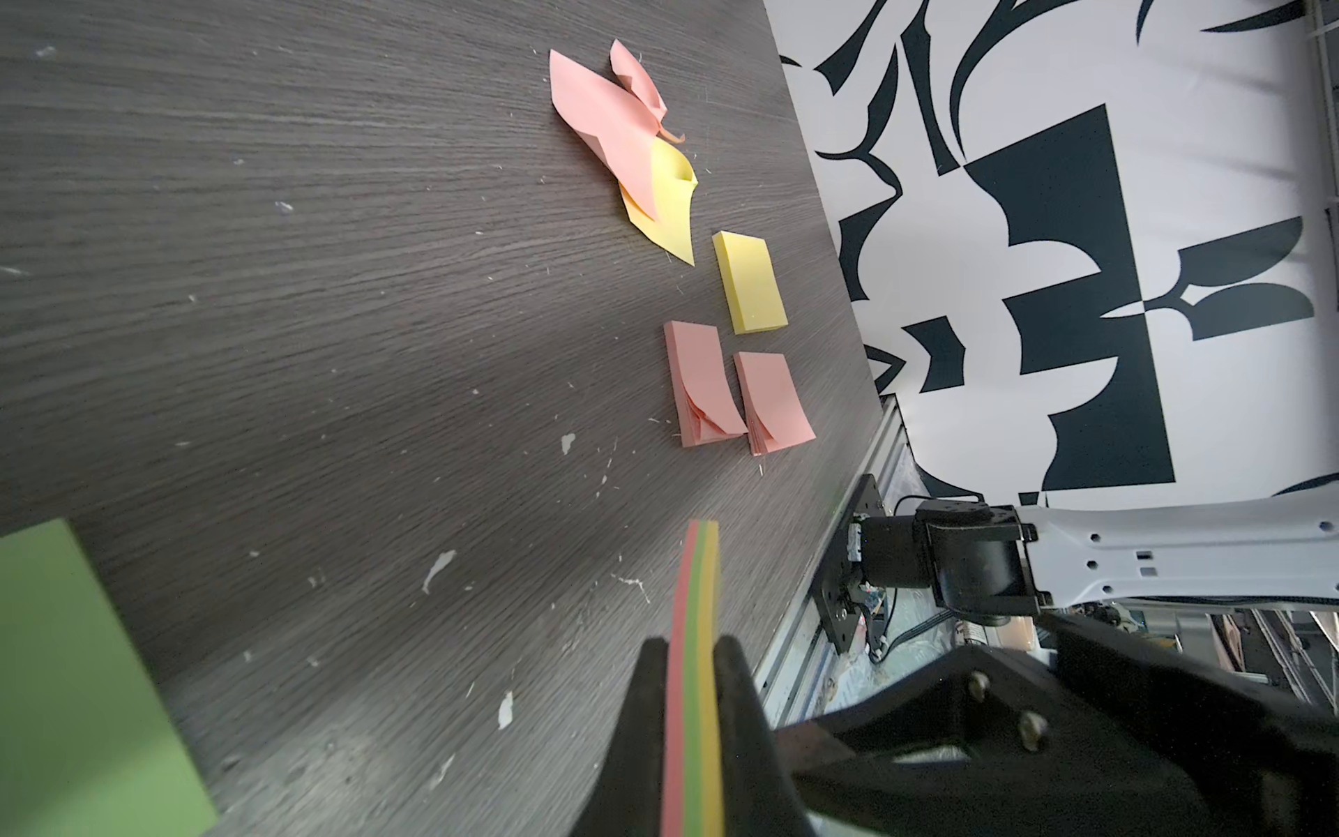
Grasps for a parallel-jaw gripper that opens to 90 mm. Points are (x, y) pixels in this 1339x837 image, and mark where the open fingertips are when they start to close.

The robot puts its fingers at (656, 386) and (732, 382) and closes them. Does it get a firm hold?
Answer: Yes

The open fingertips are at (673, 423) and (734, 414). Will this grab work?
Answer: Yes

